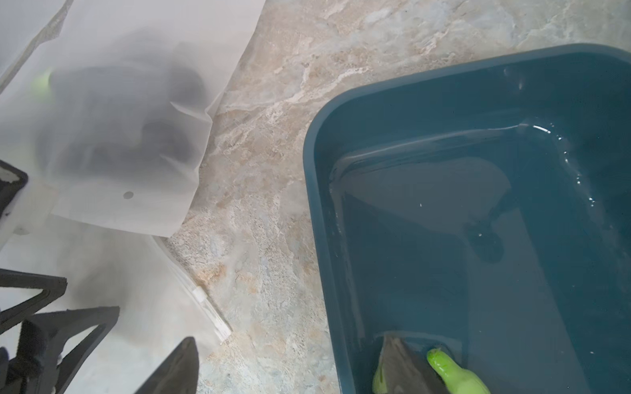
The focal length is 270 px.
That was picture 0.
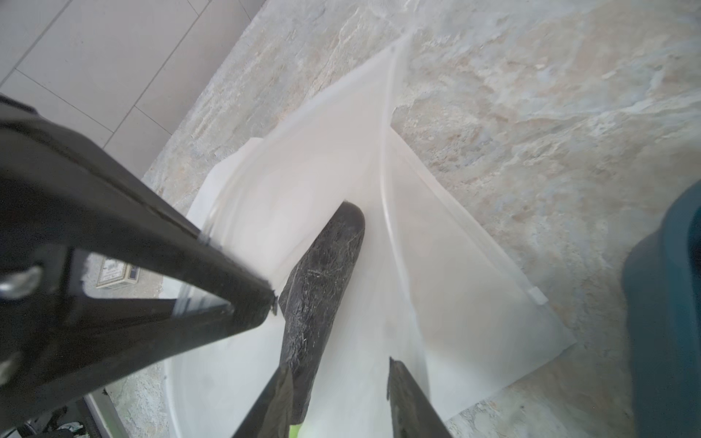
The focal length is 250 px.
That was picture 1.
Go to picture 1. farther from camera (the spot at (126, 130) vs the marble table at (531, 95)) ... the spot at (126, 130)
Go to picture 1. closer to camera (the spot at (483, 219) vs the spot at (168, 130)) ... the spot at (483, 219)
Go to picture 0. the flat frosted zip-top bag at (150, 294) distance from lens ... 23 centimeters
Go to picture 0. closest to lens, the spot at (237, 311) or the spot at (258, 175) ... the spot at (237, 311)
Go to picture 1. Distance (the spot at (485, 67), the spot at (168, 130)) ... 58 centimeters
